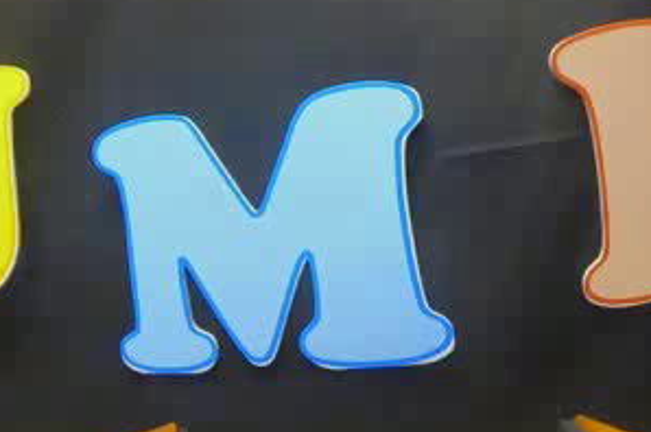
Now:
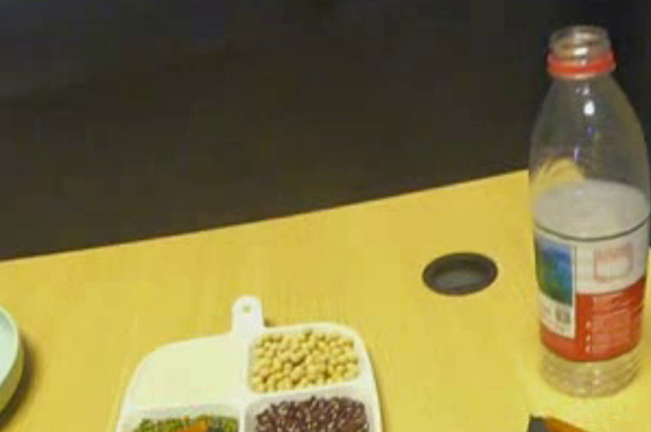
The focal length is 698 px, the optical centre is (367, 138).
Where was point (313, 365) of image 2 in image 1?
out of view
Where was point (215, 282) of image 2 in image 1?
out of view
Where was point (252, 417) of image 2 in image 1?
out of view
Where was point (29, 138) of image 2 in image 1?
out of view
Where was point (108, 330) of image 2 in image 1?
out of view
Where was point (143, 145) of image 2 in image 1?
out of view
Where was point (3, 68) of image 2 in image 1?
out of view
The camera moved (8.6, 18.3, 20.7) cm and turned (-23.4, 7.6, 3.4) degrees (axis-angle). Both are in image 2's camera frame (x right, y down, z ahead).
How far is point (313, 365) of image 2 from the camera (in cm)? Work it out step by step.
In image 1: out of view, so can't triangulate
Depth by eye ≈ 40.7 cm
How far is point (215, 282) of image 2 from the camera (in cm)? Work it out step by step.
In image 1: out of view, so can't triangulate
Depth by eye ≈ 52.2 cm
